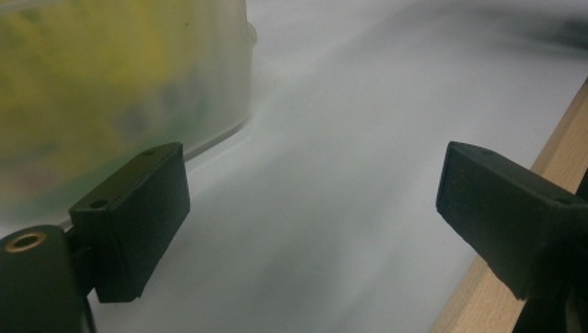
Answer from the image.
From where the camera is, is the yellow pouch at x=85, y=77 the more distant one compared to the bin wall at x=215, y=117?
Answer: no
How far is the bin wall at x=215, y=117 away from the yellow pouch at x=85, y=77, in m? Number only.
Answer: 0.065
How much distance separates the camera from the point at x=440, y=268, in m? Number only.
Answer: 0.131
depth of the point at x=508, y=253
Report lengths in m. Number only.
Answer: 0.073
Depth to the point at x=330, y=28, please. Report lengths in m. Number only.
Answer: 0.266
Need depth of the point at x=405, y=250 from the camera. Report lengths in m. Number only.
Answer: 0.136
